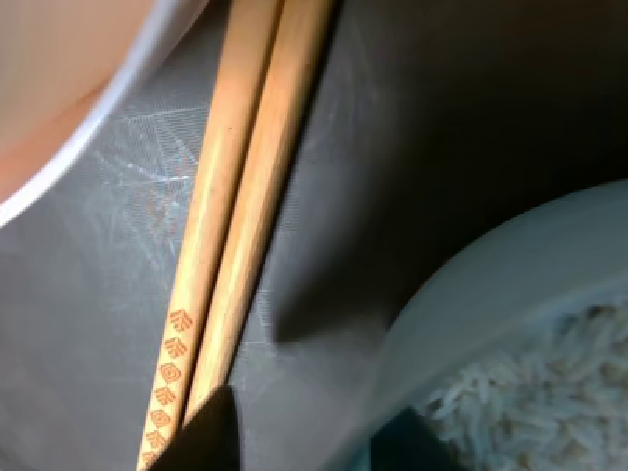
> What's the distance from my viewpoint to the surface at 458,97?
8.4 cm
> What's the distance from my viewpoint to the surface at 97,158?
9.8 cm
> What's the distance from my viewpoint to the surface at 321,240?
9.8 cm
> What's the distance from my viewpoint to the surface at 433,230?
9.4 cm
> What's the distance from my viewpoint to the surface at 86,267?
10.8 cm
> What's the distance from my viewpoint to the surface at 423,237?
9.5 cm
